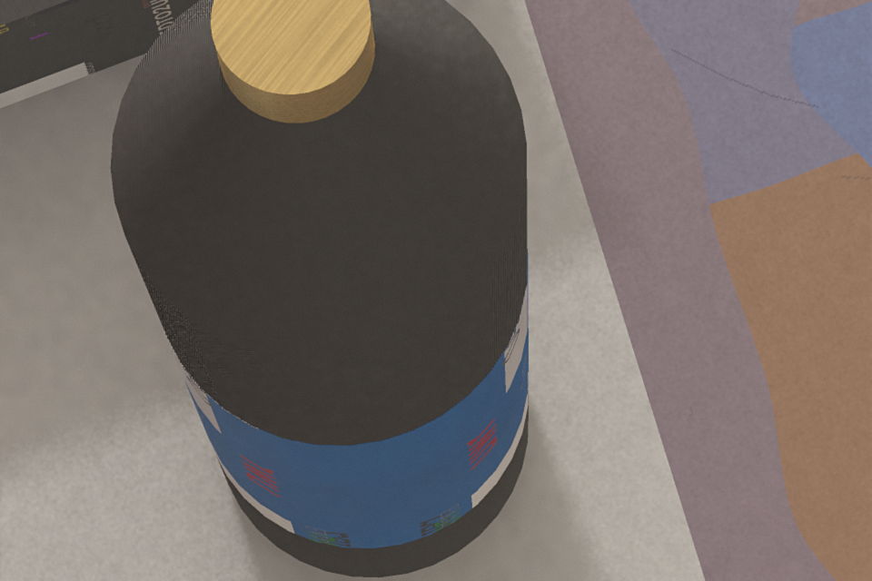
<question>Report the depth value at the bottle near (339, 265). Give it in cm.</question>
<answer>Roughly 63.0 centimeters.</answer>
<question>What is the depth value of pixel (847, 119)? Give it in cm.</question>
<answer>Roughly 90.6 centimeters.</answer>
<question>distance camera pixel (228, 477)
Give it in cm.</question>
<answer>Roughly 84.1 centimeters.</answer>
